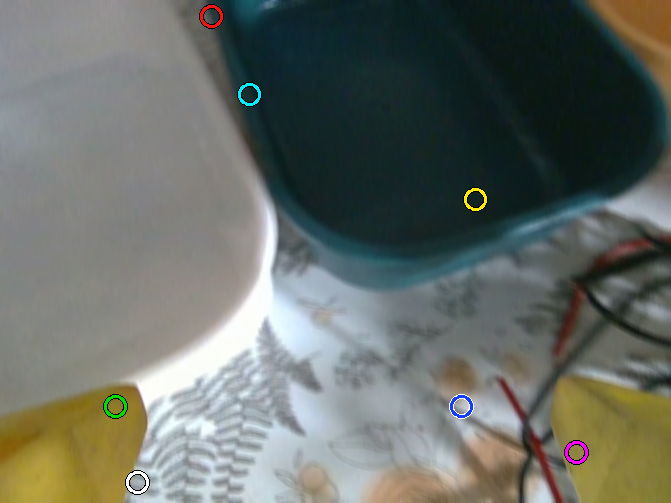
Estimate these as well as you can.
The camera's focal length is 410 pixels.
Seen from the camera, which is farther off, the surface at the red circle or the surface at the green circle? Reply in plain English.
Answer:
The surface at the red circle, it's more distant.
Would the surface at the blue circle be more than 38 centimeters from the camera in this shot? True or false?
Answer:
false
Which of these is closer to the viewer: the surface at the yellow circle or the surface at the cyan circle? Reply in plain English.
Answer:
The surface at the cyan circle is nearer the lens.
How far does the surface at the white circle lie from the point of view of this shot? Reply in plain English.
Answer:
Somewhere near 16.4 centimeters.
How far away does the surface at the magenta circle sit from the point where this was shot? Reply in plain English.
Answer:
8.5 centimeters from the camera.
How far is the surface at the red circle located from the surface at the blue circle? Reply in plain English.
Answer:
The distance is about 21.0 centimeters.
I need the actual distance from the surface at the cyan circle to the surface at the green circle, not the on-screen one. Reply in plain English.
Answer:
roughly 12.4 centimeters
